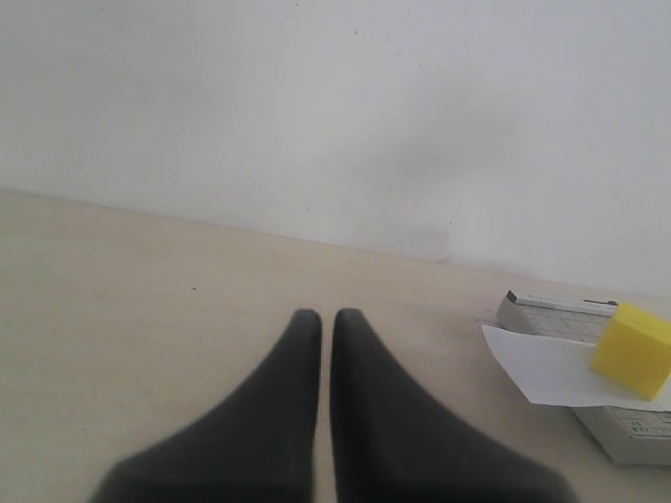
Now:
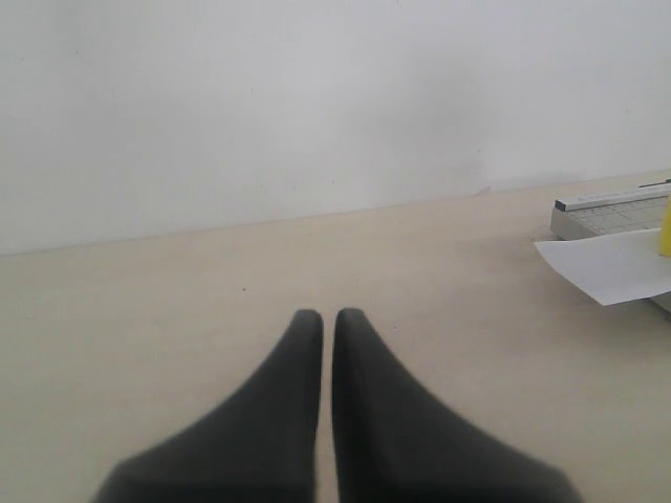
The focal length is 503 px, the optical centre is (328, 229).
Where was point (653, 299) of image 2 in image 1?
[574, 409]
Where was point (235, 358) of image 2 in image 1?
[167, 358]
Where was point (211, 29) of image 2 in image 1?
[239, 32]
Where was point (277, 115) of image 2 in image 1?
[276, 132]
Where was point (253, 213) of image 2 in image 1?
[222, 216]
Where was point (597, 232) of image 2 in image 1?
[539, 331]
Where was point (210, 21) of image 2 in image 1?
[241, 24]
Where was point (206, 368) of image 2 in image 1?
[135, 359]
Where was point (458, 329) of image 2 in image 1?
hidden
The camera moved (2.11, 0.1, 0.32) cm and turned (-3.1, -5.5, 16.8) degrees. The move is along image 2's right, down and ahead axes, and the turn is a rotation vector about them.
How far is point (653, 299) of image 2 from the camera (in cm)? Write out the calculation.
In image 1: (574, 409)
Lens distortion: small
Without the rotation = (574, 409) rotated by (3.1, 5.5, -16.8) degrees = (673, 300)
Shift in x = 673 - 653 = 20 px
Pixels from centre = 673 - 328 = 345 px
Depth = (focal length × move right - pixels from centre × move ahead) / shift = (503 × 2.11 - 345 × 0.32) / 20 = (1061.33 - 110.4) / 20 = 950.93 / 20 = 47.5 cm
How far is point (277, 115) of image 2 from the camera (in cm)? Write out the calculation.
In image 1: (276, 132)
Lens distortion: small
Without the rotation = (276, 132) rotated by (3.1, 5.5, -16.8) degrees = (294, 117)
Shift in x = 294 - 277 = 17 px
Pixels from centre = 294 - 328 = -34 px
Depth = (focal length × move right - pixels from centre × move ahead) / shift = (503 × 2.11 - (-34) × 0.32) / 17 = (1061.33 - (-10.88)) / 17 = 1072.21 / 17 = 63.1 cm
